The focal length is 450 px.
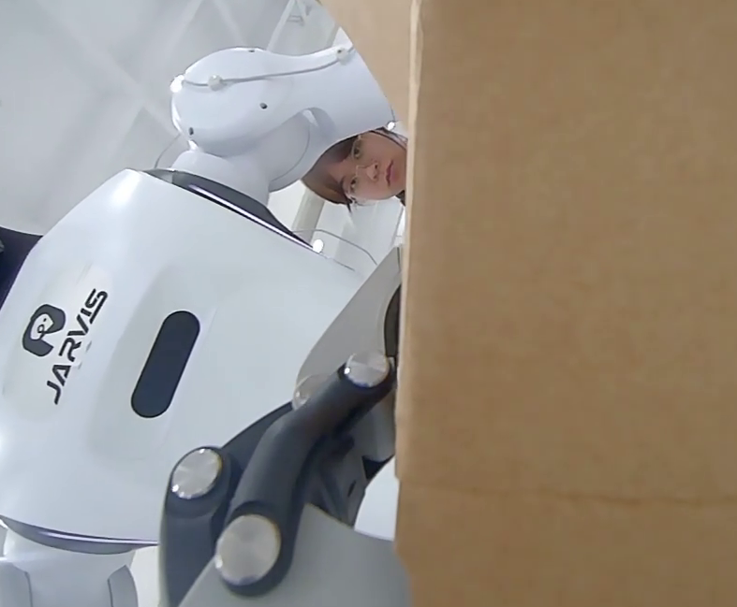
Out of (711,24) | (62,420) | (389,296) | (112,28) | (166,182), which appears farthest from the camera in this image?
(112,28)

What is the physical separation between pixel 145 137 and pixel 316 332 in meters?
4.608

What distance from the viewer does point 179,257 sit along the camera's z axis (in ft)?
1.091

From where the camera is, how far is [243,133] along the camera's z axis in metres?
0.419

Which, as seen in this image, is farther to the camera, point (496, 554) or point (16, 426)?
point (16, 426)

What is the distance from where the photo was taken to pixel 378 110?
1.427 feet

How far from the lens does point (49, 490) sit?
31.9 centimetres

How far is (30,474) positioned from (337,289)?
22.8 cm

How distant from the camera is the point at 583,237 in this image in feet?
0.177

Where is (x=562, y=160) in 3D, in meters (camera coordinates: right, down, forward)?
(0.025, -0.019, 0.055)

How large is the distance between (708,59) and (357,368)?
75mm

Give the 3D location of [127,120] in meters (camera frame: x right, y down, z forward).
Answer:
(-2.127, -1.610, 3.987)

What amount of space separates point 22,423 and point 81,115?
175.30 inches

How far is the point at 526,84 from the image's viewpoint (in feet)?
0.185

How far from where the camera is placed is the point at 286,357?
0.338m

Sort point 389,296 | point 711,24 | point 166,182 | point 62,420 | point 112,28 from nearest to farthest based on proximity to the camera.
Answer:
point 711,24
point 389,296
point 62,420
point 166,182
point 112,28

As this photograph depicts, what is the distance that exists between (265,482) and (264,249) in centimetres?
30.9

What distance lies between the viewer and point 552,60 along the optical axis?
2.18 inches

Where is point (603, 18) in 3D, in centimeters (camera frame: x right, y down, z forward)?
(3.2, -4.0, 5.3)

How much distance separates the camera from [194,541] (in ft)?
0.230

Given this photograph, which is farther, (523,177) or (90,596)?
(90,596)

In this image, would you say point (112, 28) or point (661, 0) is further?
point (112, 28)

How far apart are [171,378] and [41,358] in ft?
0.256
